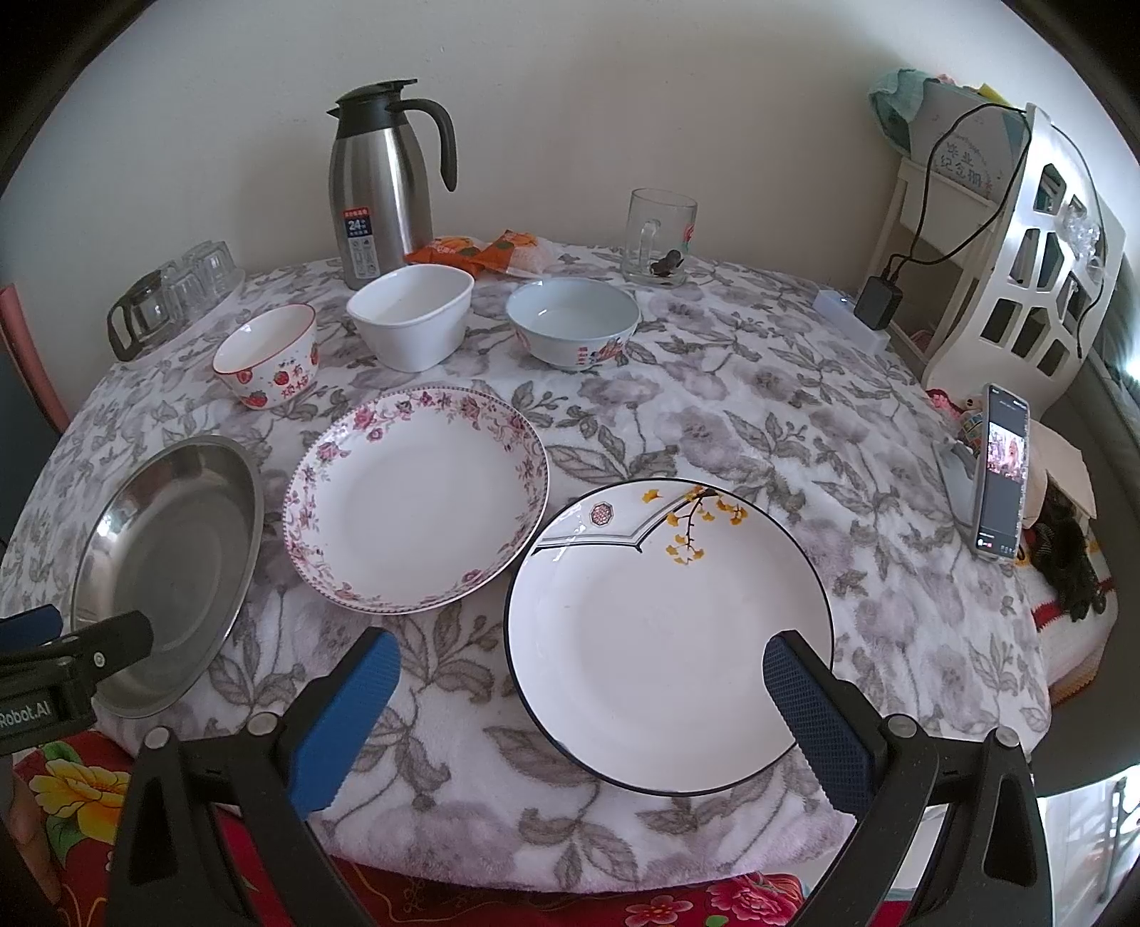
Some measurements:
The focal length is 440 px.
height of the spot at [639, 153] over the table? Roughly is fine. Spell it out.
fifteen centimetres
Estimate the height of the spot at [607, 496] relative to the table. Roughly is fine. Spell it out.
two centimetres
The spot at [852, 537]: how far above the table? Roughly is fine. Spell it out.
zero centimetres
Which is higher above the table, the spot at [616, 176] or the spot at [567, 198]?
the spot at [616, 176]
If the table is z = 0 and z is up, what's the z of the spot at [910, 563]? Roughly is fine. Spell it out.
zero centimetres
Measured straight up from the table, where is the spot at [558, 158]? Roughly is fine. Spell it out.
thirteen centimetres
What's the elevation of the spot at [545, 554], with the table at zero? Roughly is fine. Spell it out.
two centimetres
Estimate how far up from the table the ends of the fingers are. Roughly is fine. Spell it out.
eleven centimetres
